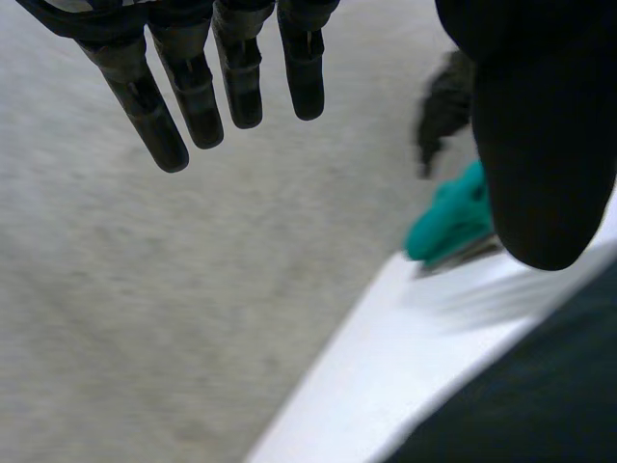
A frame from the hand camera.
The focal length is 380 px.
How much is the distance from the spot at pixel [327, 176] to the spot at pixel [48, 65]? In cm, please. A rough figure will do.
65 cm or so.

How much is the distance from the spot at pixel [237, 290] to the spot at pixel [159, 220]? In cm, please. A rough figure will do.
21 cm or so.

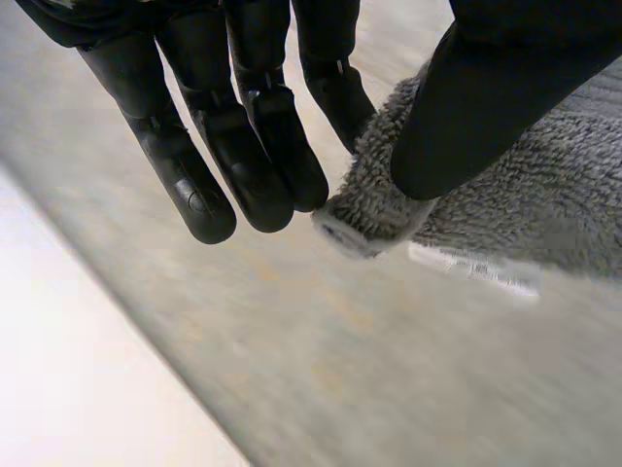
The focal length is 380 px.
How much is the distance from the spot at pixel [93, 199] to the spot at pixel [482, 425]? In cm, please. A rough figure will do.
74 cm or so.

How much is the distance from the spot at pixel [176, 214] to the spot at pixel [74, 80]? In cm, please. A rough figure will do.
41 cm or so.

